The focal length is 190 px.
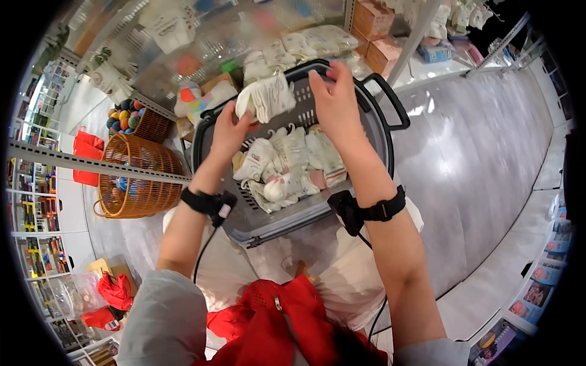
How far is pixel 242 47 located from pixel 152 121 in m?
0.506

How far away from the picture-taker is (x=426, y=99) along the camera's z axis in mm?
776

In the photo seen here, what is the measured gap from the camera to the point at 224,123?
29.6 centimetres

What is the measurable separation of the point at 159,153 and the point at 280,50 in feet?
1.893

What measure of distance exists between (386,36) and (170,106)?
978 millimetres

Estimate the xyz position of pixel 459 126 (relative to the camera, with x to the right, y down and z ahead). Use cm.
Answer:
(94.2, -29.5, 72.0)

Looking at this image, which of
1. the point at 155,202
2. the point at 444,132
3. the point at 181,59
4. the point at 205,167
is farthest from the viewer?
the point at 444,132

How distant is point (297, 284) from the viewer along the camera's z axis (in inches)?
13.42

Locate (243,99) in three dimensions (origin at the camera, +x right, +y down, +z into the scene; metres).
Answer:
(-0.085, -0.134, 0.296)

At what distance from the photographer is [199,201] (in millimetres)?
284

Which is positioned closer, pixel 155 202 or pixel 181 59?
pixel 181 59

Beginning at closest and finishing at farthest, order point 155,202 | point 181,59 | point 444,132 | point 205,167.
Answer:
1. point 205,167
2. point 181,59
3. point 155,202
4. point 444,132

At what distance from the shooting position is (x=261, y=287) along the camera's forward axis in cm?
32.3

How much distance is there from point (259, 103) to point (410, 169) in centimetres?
75.1

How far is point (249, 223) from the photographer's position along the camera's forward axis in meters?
0.512

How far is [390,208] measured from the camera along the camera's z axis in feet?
0.689

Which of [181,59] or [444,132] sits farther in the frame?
[444,132]

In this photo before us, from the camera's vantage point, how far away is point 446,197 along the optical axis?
0.688m

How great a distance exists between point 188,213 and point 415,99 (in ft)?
3.561

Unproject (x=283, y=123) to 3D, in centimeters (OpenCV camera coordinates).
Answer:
(-3.4, -19.8, 66.2)

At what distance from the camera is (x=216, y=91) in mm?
527

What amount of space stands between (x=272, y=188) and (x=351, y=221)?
39.5cm

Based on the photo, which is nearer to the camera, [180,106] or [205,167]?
[205,167]
